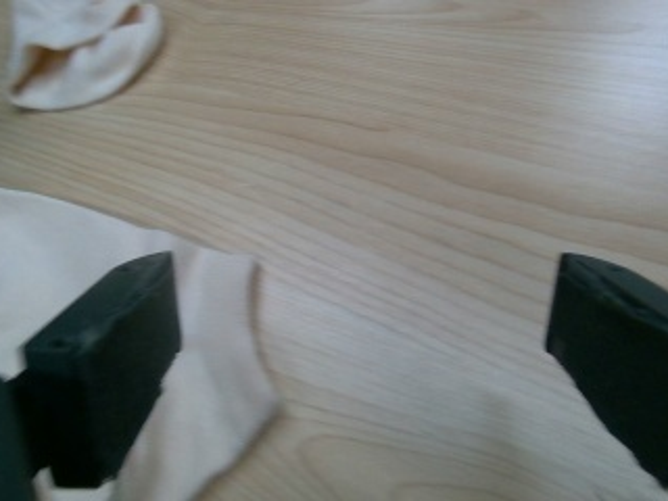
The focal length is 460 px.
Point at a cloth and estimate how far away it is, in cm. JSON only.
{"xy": [86, 40], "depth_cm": 25.6}
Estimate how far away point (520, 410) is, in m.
0.132
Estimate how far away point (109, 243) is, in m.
0.188
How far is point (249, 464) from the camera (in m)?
0.137
